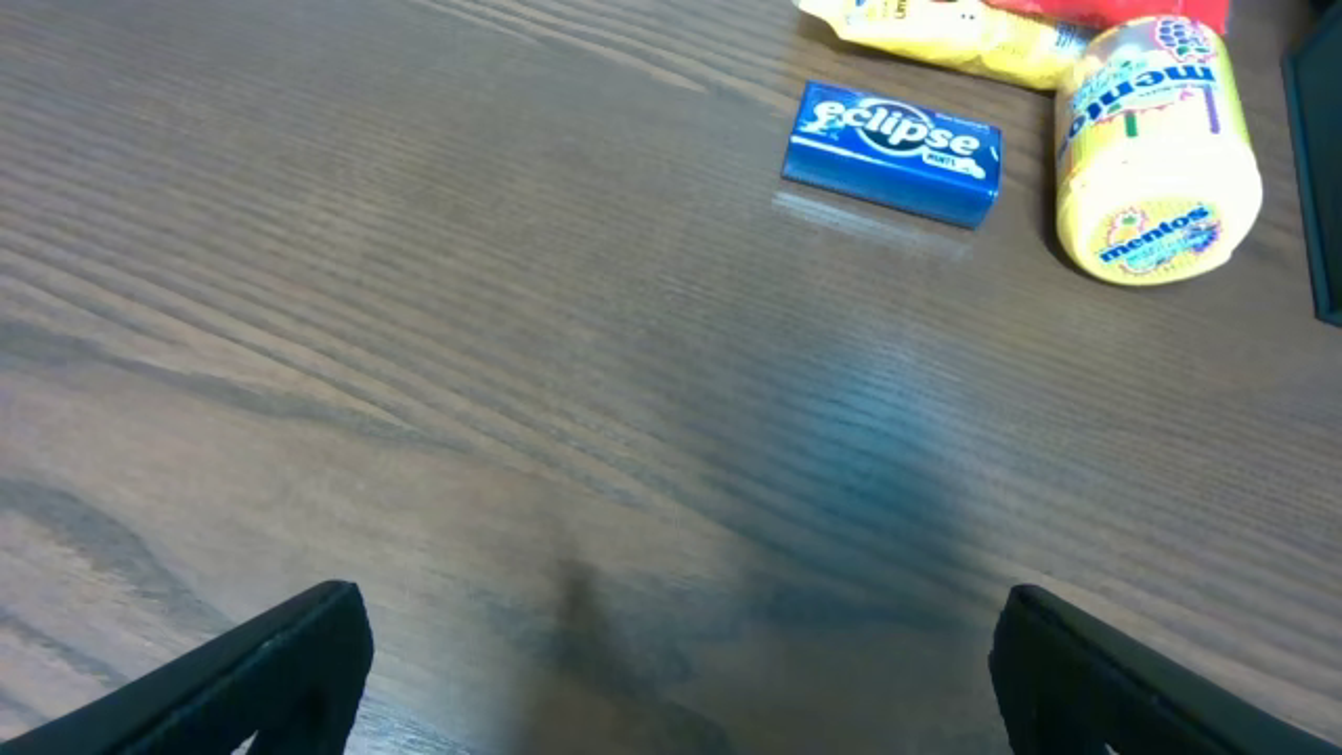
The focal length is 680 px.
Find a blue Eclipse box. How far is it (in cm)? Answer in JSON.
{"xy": [894, 154], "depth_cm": 24.3}
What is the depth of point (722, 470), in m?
0.200
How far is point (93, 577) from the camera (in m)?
0.170
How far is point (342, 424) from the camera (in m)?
0.197
